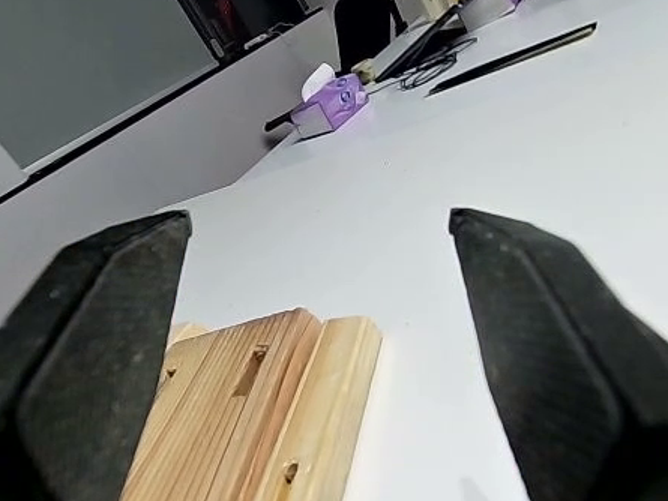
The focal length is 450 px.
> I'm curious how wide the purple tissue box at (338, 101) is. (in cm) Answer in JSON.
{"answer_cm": 6.7}
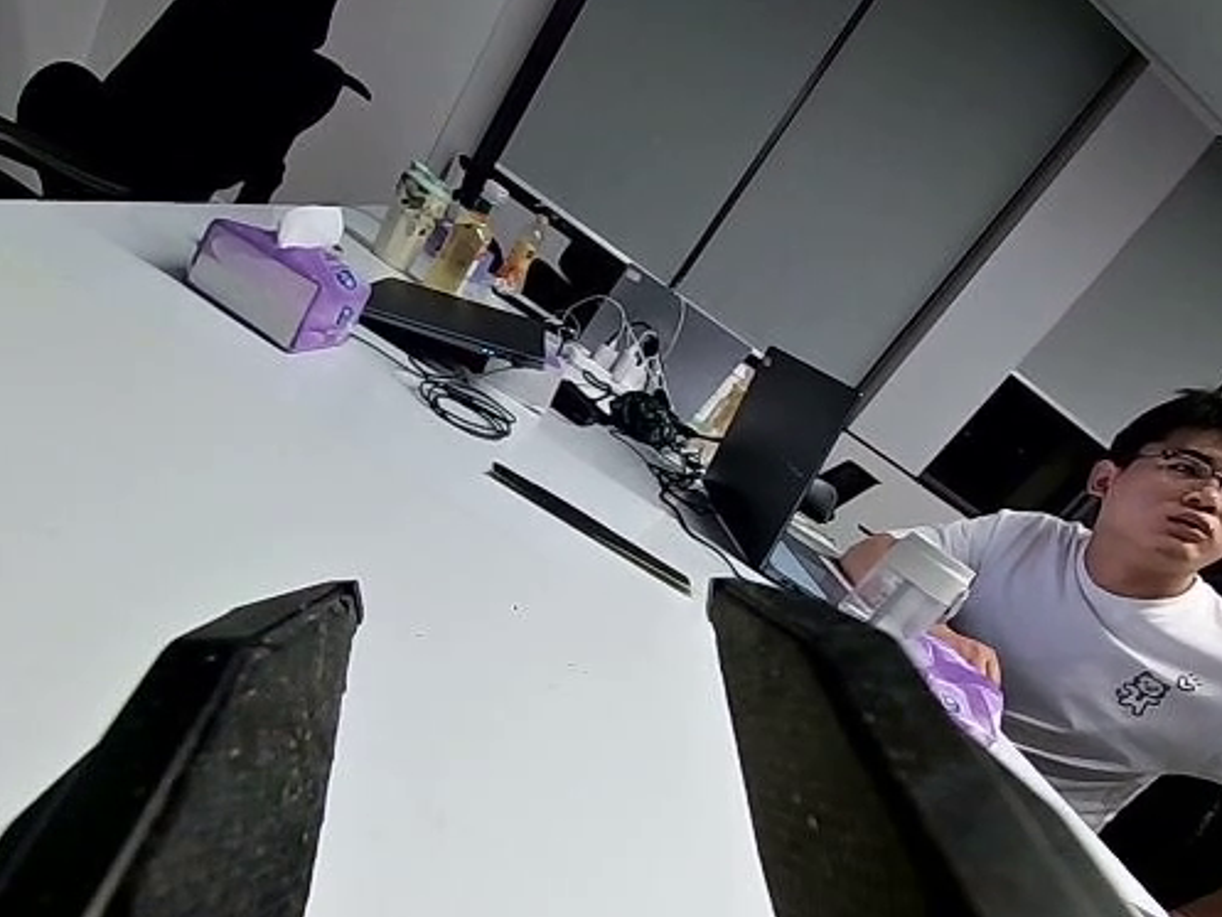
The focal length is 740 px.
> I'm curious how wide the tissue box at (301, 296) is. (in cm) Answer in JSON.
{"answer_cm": 6.4}
